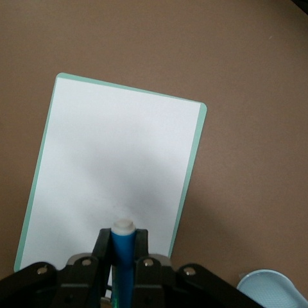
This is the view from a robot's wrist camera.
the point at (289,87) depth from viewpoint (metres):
0.340
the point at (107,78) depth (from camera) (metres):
0.354
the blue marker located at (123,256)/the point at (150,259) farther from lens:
blue marker located at (123,256)
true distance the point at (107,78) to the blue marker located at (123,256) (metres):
0.272
